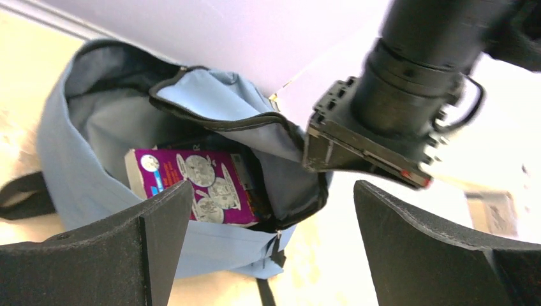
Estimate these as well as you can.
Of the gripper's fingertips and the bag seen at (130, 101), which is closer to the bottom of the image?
The gripper's fingertips are nearer the bottom of the image than the bag seen at (130, 101).
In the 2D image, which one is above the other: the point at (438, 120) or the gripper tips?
In the 2D image, the point at (438, 120) is above the gripper tips.
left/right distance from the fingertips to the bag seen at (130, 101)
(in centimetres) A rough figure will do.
Seen from the wrist camera, the bag seen at (130, 101) is offset from the fingertips by 20 centimetres to the left.
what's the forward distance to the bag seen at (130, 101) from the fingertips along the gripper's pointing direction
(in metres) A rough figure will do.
Moving straight along its axis, the tool tip reaches the level of the bag seen at (130, 101) after 0.22 metres.
